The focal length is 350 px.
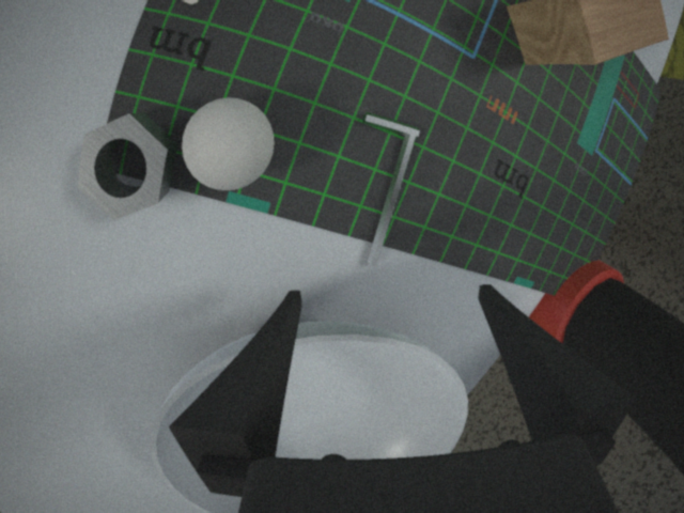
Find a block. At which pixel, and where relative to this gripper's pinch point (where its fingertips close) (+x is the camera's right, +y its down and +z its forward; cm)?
(586, 29), offset (8.6, -11.7, -3.3)

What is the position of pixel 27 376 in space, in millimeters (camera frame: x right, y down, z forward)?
(-215, 80, 164)

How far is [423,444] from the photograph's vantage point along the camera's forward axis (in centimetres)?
21.8

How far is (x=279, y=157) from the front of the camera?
0.510 ft

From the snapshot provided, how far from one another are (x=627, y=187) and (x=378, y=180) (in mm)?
218

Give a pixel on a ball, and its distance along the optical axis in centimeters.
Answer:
[228,143], 11.4 centimeters

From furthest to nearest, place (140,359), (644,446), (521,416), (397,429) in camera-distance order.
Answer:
(521,416) → (644,446) → (397,429) → (140,359)

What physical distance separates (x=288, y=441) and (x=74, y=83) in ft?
0.826

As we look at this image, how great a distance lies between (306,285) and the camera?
0.187m

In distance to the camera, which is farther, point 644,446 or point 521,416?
point 521,416

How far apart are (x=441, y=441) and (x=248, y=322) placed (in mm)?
147

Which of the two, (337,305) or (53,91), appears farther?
(337,305)

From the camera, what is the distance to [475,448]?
57.6 cm

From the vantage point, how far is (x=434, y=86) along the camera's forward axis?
15.7cm

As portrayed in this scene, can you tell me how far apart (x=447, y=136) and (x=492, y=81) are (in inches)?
1.63

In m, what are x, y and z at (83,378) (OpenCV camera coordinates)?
(-0.166, 0.077, 0.176)

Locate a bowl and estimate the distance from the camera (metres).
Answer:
[332,403], 0.222 metres

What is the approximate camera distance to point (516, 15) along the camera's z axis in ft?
0.463

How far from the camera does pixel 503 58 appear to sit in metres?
0.157

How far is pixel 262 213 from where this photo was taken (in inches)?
6.51

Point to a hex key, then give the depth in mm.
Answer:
(397, 177), 167 mm

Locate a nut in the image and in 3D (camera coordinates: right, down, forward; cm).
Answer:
[103,172], at (-10.4, -3.6, 12.7)
